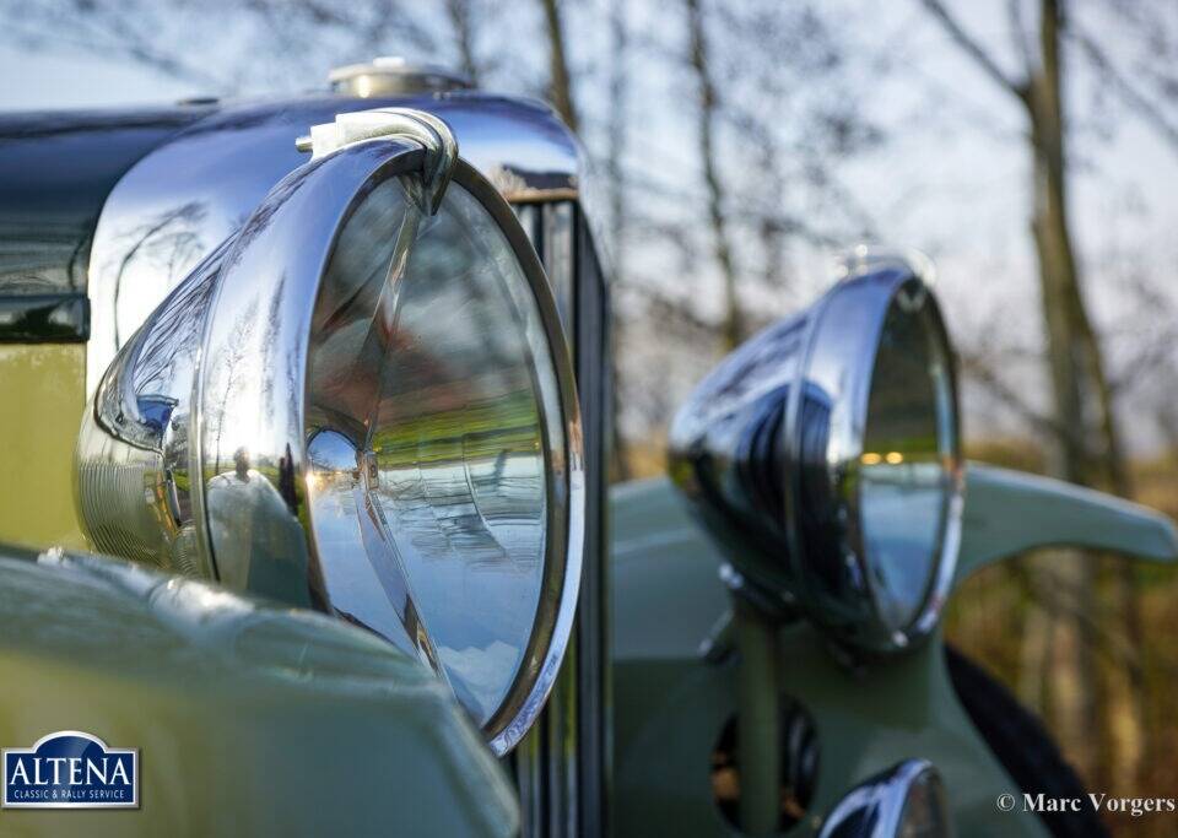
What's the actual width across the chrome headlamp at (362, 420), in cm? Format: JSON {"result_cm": 24.5}
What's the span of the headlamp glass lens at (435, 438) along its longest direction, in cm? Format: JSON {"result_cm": 23.9}
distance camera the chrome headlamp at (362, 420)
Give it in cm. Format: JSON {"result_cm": 91.3}
